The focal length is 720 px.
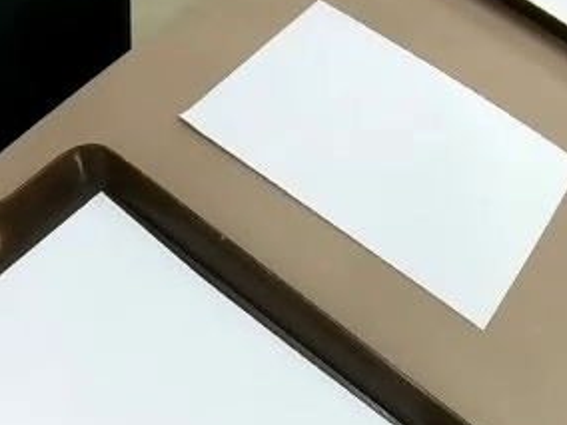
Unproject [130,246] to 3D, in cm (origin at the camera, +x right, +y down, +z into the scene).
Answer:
(-11.1, 2.4, 51.5)

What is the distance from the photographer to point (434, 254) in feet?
1.82

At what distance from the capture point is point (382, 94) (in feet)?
2.09

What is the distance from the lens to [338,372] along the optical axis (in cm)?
48.4

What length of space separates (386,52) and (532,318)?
0.930 feet

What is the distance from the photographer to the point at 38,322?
0.47 m

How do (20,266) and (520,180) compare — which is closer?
(20,266)

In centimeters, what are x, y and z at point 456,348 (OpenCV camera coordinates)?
(12.8, 9.8, 51.5)

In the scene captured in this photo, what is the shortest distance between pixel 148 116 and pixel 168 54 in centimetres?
7.4

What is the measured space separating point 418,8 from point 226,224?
0.33 m

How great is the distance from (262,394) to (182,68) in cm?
30.0

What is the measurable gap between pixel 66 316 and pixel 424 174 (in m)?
0.31

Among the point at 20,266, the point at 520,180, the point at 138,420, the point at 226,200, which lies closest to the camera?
the point at 138,420

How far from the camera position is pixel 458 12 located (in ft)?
2.36

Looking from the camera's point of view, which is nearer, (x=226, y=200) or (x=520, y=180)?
(x=226, y=200)

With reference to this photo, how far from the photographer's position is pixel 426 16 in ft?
2.31

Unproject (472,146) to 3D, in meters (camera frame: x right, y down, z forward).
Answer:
(0.166, -0.059, 0.620)

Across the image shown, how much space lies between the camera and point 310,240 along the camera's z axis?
0.55 metres

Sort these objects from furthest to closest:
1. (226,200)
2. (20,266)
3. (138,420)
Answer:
(226,200) → (20,266) → (138,420)

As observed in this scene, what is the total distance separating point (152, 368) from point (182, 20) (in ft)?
1.11

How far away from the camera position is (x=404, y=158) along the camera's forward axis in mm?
601

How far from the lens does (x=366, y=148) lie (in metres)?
0.60
